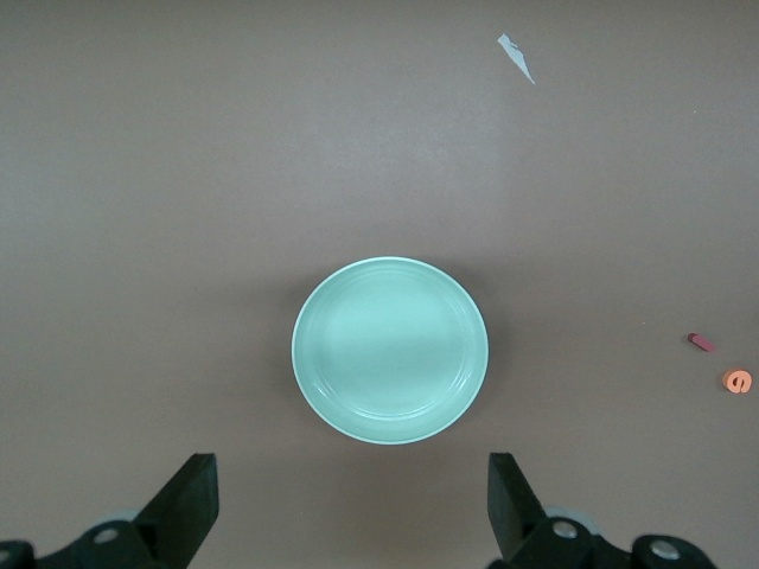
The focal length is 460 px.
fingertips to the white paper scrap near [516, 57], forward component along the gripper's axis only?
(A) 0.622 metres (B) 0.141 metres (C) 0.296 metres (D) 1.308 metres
C
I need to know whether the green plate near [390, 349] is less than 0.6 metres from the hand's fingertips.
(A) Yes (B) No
A
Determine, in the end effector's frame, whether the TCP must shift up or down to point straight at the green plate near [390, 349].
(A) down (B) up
A
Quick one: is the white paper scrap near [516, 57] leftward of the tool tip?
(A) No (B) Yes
A
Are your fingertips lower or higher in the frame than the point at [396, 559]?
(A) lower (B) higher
B
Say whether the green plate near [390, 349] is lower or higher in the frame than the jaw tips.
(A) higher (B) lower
A
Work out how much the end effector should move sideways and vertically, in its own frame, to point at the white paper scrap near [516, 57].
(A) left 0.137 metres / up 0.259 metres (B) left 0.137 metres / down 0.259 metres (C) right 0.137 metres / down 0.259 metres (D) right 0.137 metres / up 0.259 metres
D
